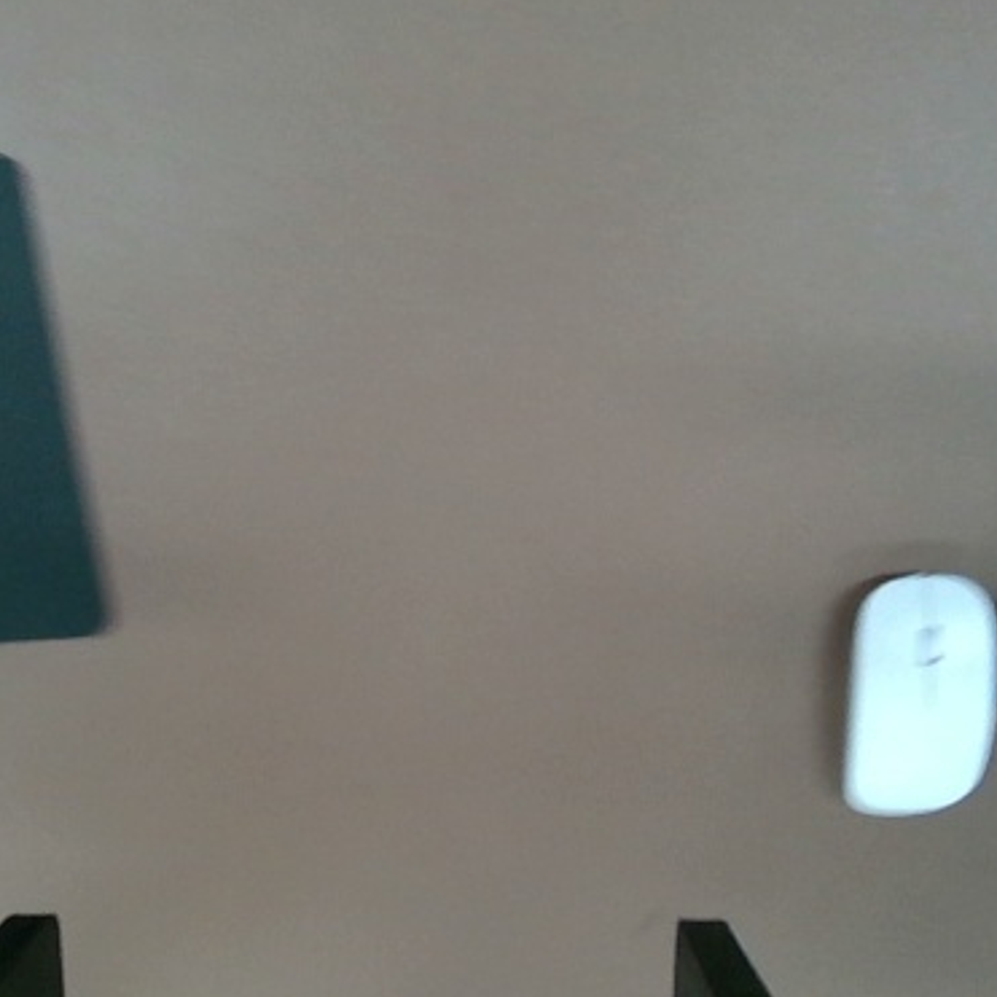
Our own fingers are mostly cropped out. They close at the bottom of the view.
Prompt: How far must the jaws travel forward to reach the level of the white mouse located at 923,683 in m?
Response: roughly 0.274 metres

Prompt: The white mouse located at 923,683 is on the left or the right of the end effector?
Response: right

